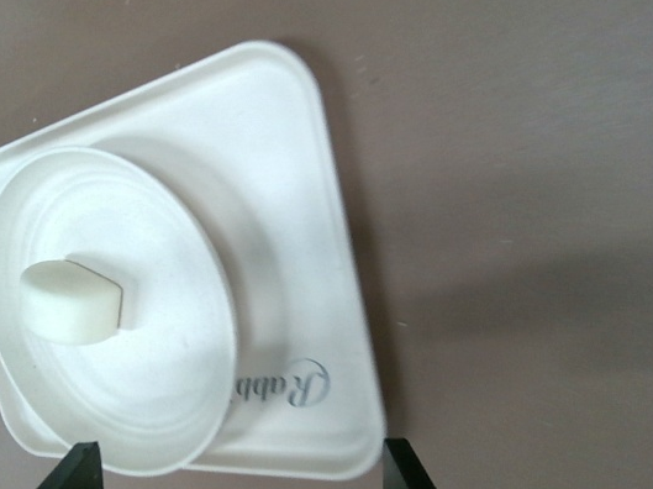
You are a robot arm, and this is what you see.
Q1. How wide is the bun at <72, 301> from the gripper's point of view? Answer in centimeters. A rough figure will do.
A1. About 6 centimeters, judging by the image.

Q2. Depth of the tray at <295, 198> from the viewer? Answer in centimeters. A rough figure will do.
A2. Looks like 24 centimeters.

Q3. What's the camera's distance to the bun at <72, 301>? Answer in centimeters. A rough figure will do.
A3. About 28 centimeters.

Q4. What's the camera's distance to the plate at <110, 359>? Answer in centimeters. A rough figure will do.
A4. I'd estimate 32 centimeters.

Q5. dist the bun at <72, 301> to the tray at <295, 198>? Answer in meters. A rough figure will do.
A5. That's roughly 0.14 meters.

